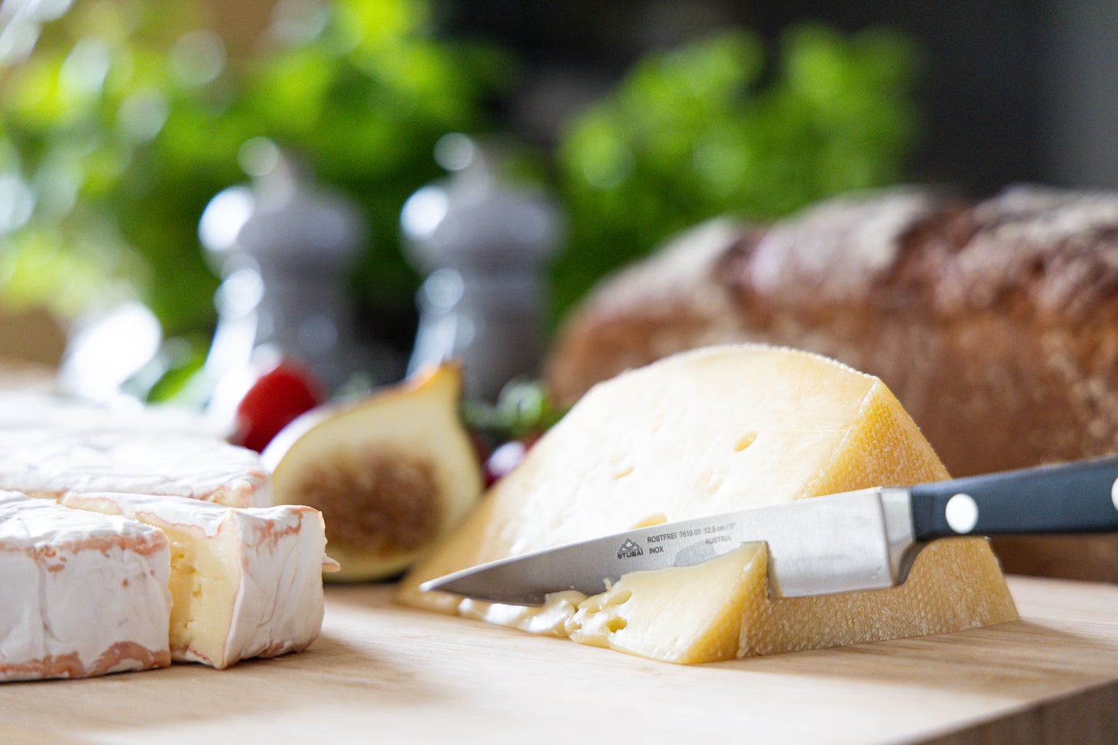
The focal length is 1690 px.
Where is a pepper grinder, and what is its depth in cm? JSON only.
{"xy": [282, 275], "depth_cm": 63.2}
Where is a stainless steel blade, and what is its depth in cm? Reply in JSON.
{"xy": [786, 531], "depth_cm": 34.8}
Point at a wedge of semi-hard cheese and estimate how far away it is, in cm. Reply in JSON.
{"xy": [719, 470], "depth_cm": 37.4}
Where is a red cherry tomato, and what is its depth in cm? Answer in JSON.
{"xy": [275, 404], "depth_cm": 50.3}
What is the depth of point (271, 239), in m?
0.614
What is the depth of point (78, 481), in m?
0.374
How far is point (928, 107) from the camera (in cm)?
81.7
